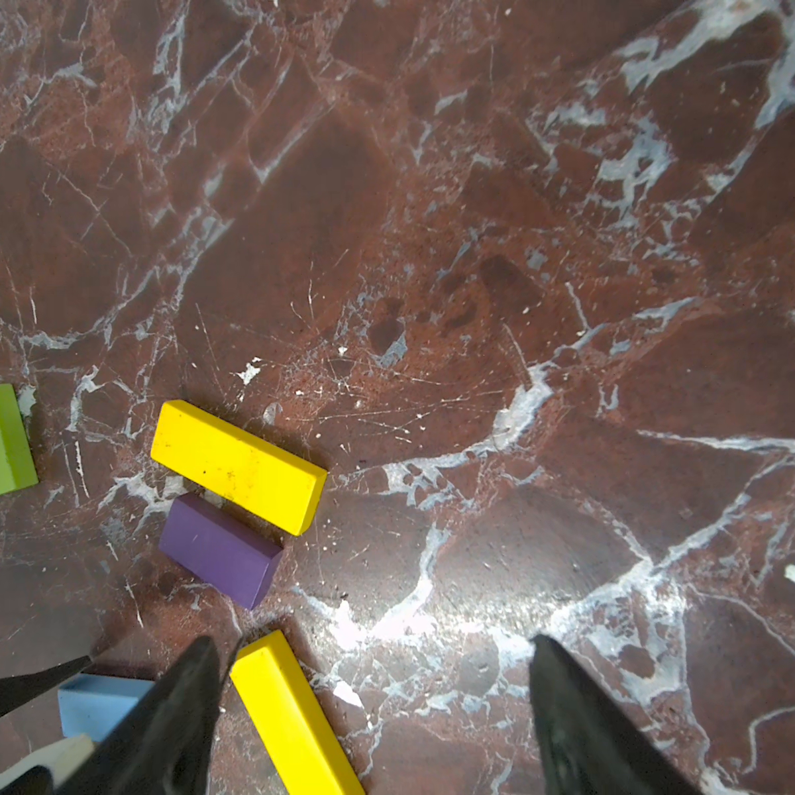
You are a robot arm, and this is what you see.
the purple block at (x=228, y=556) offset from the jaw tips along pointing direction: 10.6 centimetres
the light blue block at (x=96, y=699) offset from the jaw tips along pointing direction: 9.4 centimetres
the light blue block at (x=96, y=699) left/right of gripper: left
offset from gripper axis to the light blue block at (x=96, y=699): left by 16.1 centimetres / down by 17.3 centimetres
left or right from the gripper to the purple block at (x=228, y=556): left
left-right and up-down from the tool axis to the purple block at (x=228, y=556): left by 7.4 centimetres / down by 8.0 centimetres
